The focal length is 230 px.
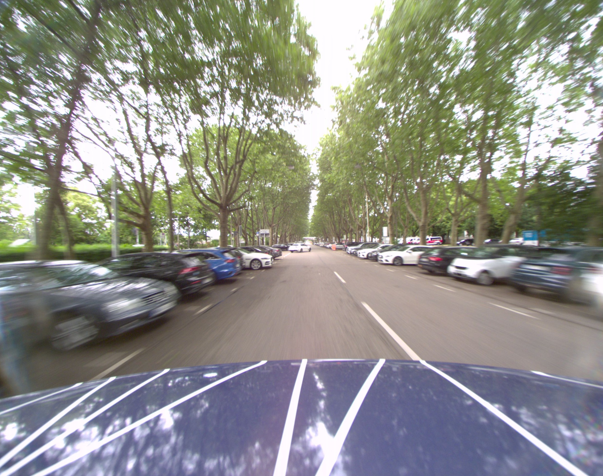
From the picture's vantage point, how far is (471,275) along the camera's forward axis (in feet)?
27.1

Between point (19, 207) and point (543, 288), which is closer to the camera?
point (543, 288)

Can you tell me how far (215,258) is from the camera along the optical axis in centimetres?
898

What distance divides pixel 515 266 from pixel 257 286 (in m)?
9.51

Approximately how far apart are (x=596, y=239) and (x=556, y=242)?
1909 millimetres

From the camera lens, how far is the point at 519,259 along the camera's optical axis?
848 cm

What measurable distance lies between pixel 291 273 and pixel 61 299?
9.26 m

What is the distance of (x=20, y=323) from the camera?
11.2 feet

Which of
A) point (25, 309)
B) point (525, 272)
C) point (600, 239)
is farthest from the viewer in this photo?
point (600, 239)

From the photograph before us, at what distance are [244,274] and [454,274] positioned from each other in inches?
386

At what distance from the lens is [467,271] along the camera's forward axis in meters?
8.50

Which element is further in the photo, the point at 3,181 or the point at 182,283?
the point at 3,181

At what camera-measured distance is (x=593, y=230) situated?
13663 mm

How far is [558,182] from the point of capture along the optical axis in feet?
51.9

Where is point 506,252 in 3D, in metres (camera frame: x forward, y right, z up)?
(9.15, 8.31, -0.58)

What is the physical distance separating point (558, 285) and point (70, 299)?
10538mm

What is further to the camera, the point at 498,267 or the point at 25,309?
the point at 498,267

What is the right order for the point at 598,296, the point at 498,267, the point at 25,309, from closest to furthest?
1. the point at 25,309
2. the point at 598,296
3. the point at 498,267

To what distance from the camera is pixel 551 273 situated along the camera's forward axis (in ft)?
19.8

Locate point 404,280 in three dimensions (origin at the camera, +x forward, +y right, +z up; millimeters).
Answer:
(10073, 4591, -1869)

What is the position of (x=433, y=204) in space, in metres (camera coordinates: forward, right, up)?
(39.26, 22.68, 5.71)

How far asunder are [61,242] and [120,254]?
30.2 metres

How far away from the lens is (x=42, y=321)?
344 cm
